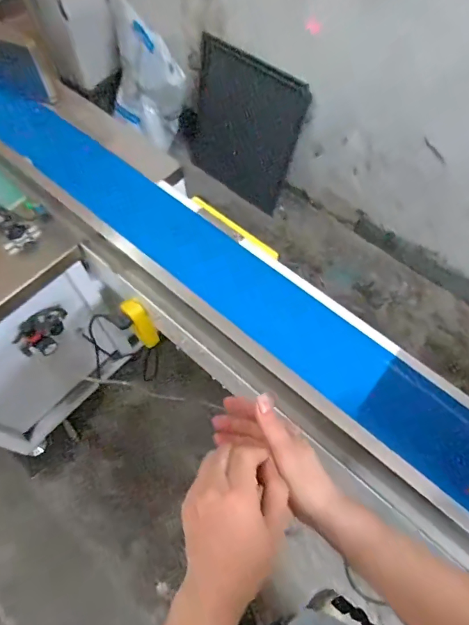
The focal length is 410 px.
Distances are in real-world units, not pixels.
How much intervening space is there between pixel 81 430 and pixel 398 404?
3.460 ft

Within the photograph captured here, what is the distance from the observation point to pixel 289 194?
1.768 meters

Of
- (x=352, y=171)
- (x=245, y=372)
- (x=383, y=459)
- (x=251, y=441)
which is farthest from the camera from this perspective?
(x=352, y=171)

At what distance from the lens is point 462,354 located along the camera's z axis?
1551 millimetres

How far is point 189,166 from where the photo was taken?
1.999m

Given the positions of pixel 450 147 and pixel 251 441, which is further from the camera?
pixel 450 147

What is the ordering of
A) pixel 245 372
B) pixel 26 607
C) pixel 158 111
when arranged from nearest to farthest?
1. pixel 245 372
2. pixel 26 607
3. pixel 158 111

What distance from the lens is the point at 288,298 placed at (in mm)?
859

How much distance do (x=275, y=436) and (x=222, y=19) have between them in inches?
64.94

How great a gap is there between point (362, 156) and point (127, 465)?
4.578ft

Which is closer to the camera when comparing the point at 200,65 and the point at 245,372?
the point at 245,372

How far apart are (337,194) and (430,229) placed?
0.373 m

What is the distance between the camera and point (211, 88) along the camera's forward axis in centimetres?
171.9

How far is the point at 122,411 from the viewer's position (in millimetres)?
1430

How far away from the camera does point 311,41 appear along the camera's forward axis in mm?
1328

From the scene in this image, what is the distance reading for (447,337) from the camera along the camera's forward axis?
157.5 centimetres

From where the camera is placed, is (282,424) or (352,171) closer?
(282,424)

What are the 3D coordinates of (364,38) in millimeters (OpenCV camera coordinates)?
(386, -815, 1210)

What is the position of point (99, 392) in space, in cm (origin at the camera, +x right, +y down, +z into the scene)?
(-45.8, 27.1, 138.3)

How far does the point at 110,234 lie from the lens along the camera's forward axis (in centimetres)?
71.6

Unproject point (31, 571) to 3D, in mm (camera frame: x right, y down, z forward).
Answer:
(-618, 788, 1239)

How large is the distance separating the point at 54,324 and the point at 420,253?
1.320 m

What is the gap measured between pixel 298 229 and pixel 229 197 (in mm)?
409
